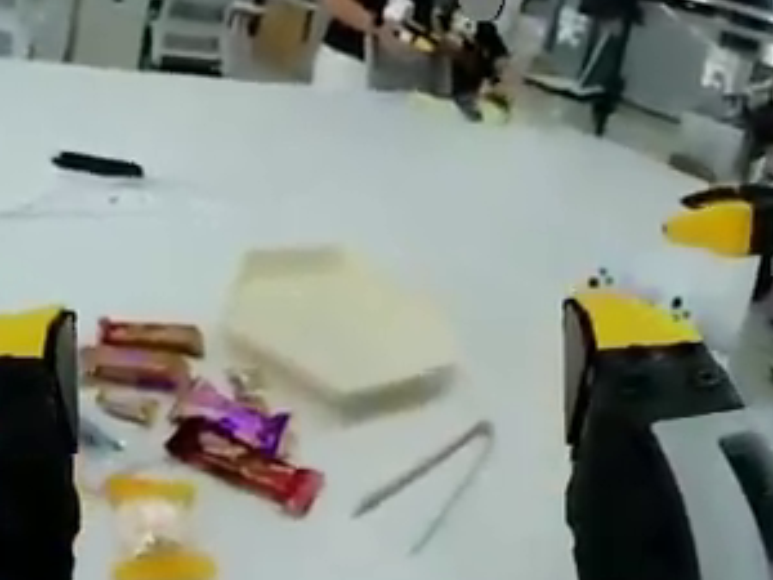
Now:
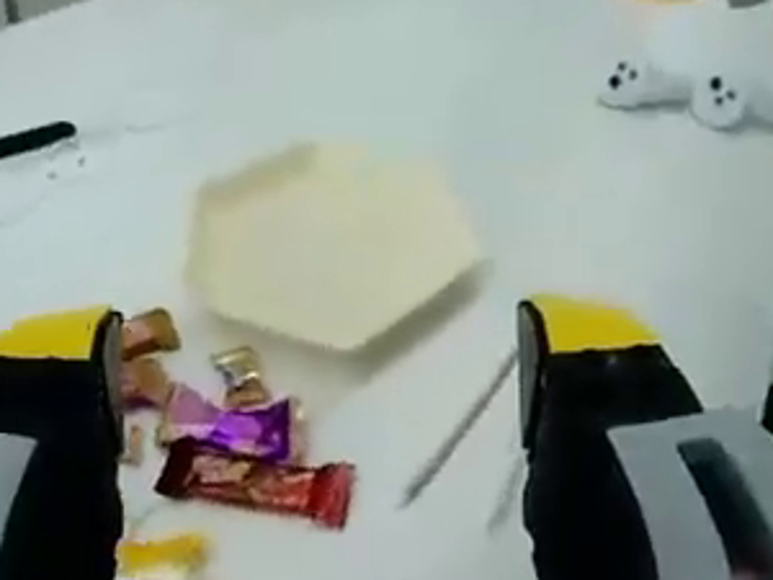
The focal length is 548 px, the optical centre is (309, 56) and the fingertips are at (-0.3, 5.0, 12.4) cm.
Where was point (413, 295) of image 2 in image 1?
[402, 371]
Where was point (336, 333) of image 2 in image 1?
[336, 378]
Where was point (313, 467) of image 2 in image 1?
[294, 466]
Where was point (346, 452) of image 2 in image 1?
[320, 466]
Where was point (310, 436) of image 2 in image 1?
[295, 447]
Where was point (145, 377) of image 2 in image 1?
[173, 367]
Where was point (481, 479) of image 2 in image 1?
[413, 516]
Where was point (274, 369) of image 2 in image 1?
[277, 393]
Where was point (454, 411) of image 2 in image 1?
[409, 462]
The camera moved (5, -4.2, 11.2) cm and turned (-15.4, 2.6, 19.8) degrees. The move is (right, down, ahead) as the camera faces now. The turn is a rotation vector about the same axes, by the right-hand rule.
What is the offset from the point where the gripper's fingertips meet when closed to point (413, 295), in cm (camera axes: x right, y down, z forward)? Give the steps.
Match in image 1: (402, 371)
Lens distortion: too large to triangulate
Depth: about 30.5 cm
Right of the camera: about 6.3 cm
Down from the camera: about 14.4 cm
From the fingertips = (right, down, depth) - fingertips = (6.3, 14.4, 30.5) - (-0.3, 5.0, 12.4) = (6.6, 9.4, 18.1) cm
Between the fingers? no
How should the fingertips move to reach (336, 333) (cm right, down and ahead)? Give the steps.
Match in image 1: (336, 378)
Lens distortion: too large to triangulate
Depth: about 30.7 cm
Right of the camera: about 1.6 cm
Down from the camera: about 17.1 cm
From the fingertips = (right, down, depth) - fingertips = (1.6, 17.1, 30.7) - (-0.3, 5.0, 12.4) = (1.9, 12.1, 18.3) cm
Between the fingers? no
